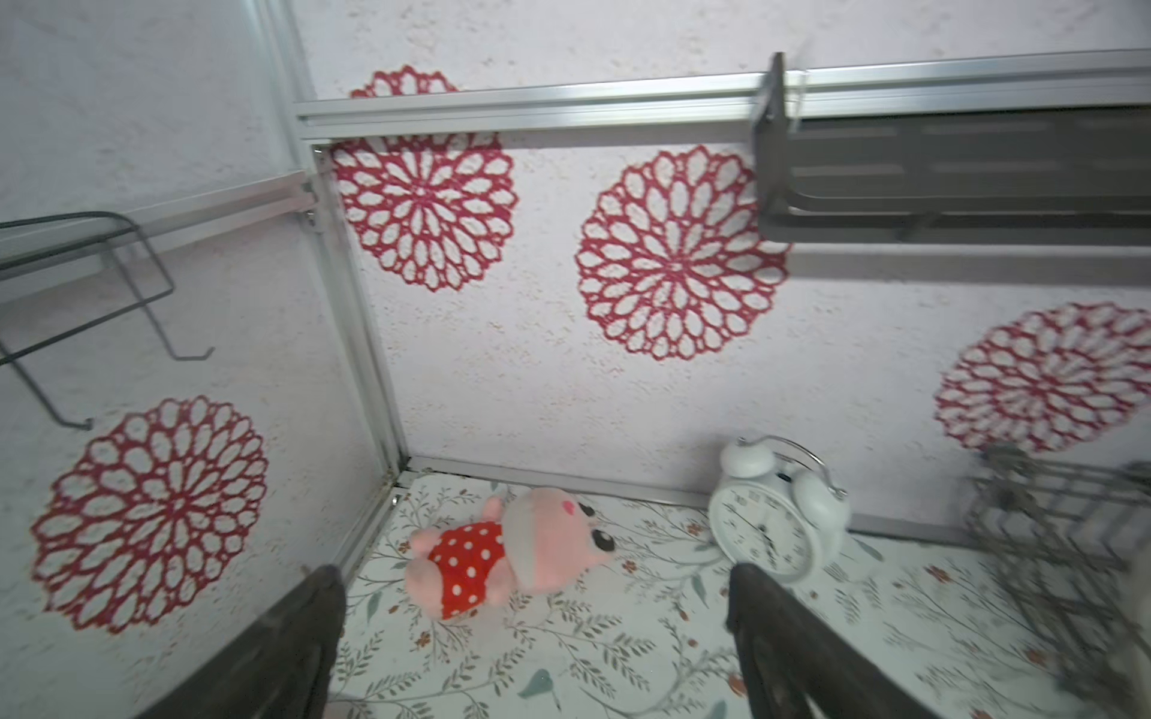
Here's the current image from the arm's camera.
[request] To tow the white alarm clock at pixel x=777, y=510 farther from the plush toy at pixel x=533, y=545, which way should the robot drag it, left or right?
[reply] Right.
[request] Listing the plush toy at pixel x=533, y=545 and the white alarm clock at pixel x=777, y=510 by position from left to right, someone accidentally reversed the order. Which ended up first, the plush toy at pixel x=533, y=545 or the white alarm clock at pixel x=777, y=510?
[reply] The white alarm clock.
